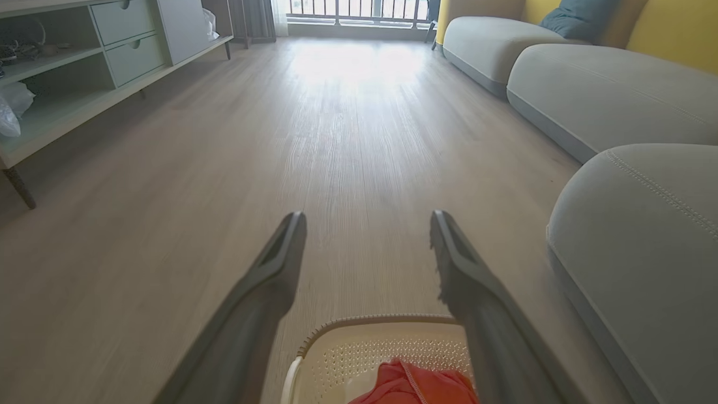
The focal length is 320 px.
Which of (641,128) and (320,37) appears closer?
(641,128)

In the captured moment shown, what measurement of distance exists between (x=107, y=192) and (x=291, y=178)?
1.802ft

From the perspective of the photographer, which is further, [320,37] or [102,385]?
[320,37]

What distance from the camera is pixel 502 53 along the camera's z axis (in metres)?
1.635

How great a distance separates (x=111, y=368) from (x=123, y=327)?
3.29 inches

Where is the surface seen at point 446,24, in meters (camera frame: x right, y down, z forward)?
(0.721, -1.473, 2.525)

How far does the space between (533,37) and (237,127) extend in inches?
60.79

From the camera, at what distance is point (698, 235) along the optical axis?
0.377 m

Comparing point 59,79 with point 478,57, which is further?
point 478,57

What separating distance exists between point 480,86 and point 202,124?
1.614m

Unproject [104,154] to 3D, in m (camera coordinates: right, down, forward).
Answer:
(-0.934, -0.175, 1.190)

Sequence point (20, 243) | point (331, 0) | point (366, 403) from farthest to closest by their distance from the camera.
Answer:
point (331, 0) → point (20, 243) → point (366, 403)

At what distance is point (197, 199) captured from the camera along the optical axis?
38.21 inches

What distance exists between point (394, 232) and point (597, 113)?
834mm

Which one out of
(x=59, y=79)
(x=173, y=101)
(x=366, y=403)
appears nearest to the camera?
(x=366, y=403)

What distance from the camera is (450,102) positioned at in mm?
1707

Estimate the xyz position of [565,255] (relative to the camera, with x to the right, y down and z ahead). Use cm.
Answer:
(41.2, 10.8, 62.0)

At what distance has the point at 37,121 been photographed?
954 millimetres

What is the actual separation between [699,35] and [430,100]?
1.163 m

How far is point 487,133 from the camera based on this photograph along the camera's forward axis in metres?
1.394

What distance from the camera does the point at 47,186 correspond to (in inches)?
40.14

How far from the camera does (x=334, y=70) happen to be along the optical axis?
7.155 feet

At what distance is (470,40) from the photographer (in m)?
2.002
